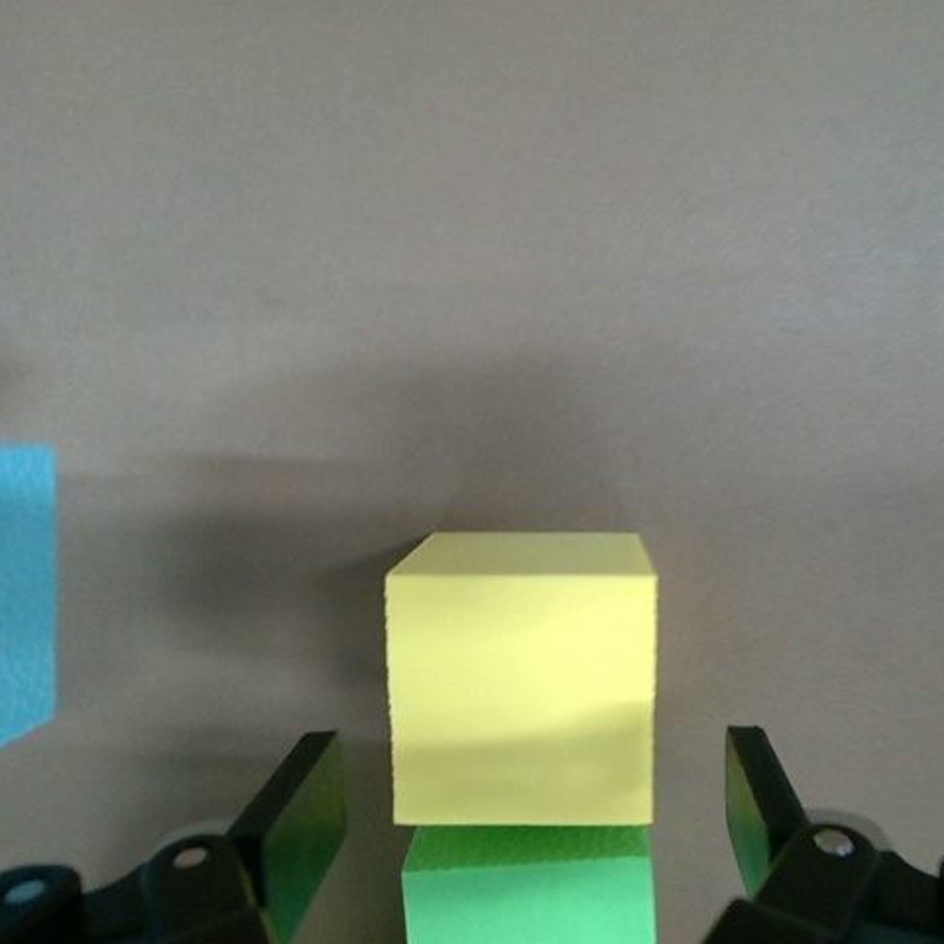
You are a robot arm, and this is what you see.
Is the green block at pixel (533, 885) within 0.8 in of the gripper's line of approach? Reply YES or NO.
NO
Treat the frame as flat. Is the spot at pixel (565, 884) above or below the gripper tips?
below
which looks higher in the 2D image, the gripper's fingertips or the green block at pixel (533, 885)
the gripper's fingertips
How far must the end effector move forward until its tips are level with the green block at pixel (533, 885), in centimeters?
1.5 cm
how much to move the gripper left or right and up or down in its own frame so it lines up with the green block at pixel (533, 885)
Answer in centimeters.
left 0.1 cm, then down 4.2 cm
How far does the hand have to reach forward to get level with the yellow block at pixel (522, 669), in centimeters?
1.4 cm
